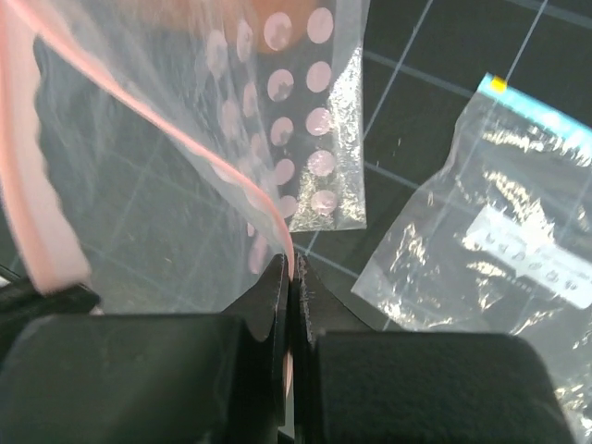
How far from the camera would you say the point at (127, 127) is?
41.1 centimeters.
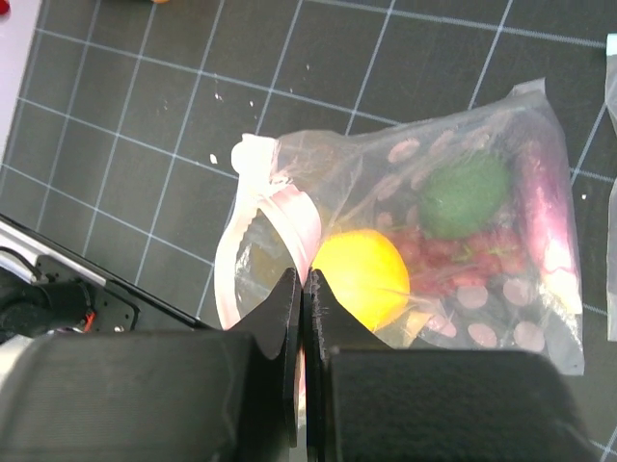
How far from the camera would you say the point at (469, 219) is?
35.3 centimeters.
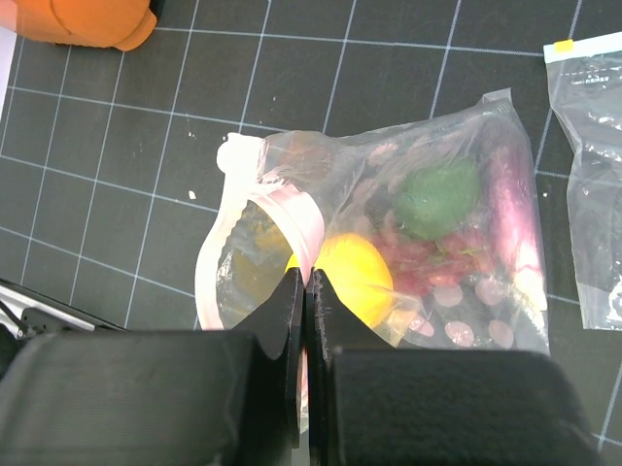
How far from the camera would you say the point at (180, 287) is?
47.1 centimeters.
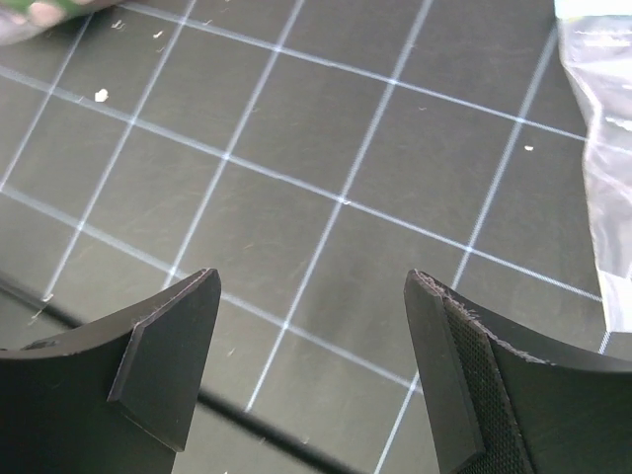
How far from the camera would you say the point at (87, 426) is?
6.7 centimeters.
